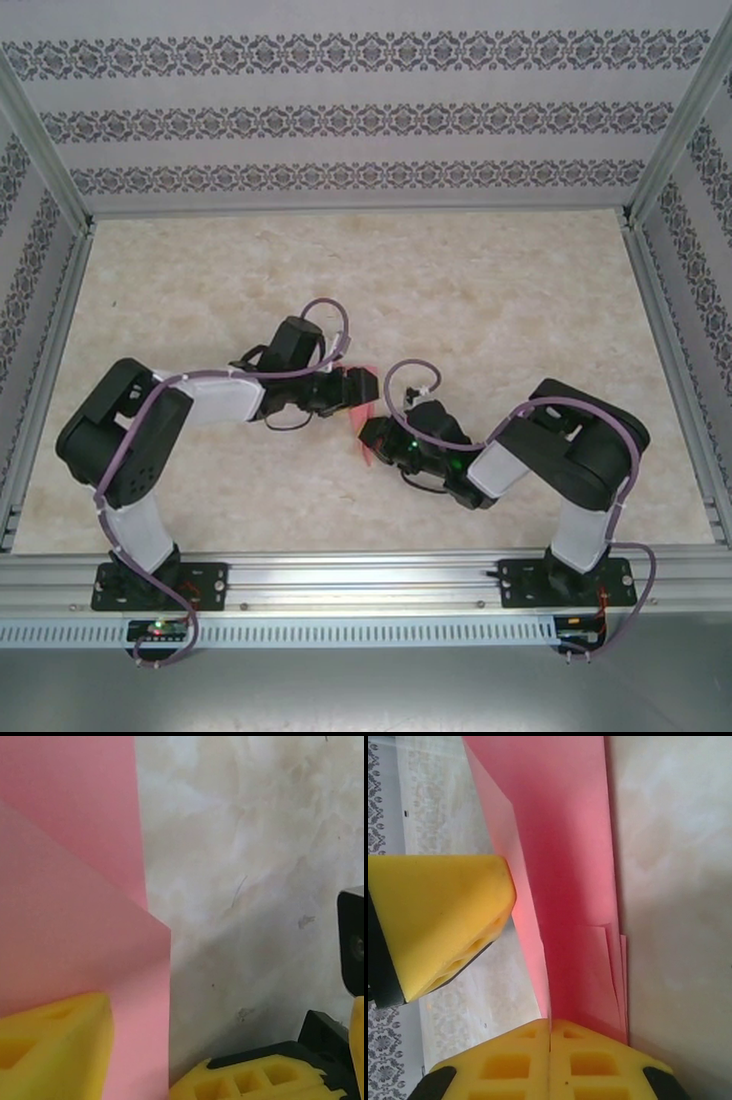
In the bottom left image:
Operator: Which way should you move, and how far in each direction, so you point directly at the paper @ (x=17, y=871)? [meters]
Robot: 0.045 to the left / 0.033 up
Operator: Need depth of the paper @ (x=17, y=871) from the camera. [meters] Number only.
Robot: 0.086
